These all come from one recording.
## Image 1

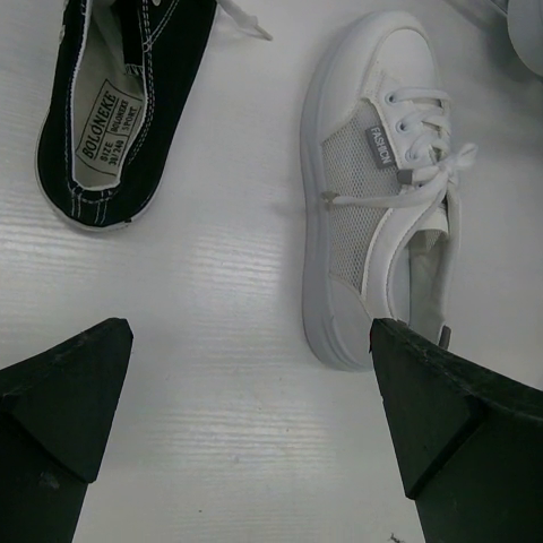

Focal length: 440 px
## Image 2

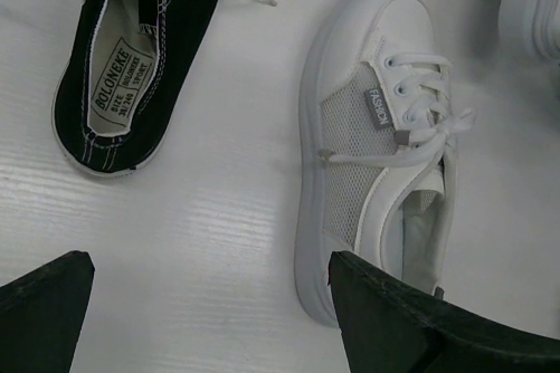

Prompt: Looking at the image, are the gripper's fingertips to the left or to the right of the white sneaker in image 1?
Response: Left

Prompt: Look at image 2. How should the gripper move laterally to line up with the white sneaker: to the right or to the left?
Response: Right

